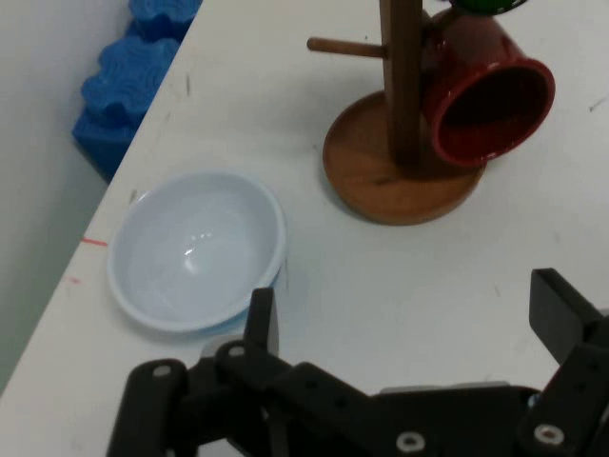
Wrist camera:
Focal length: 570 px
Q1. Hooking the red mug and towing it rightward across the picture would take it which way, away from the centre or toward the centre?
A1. away from the centre

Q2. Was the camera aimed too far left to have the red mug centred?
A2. yes

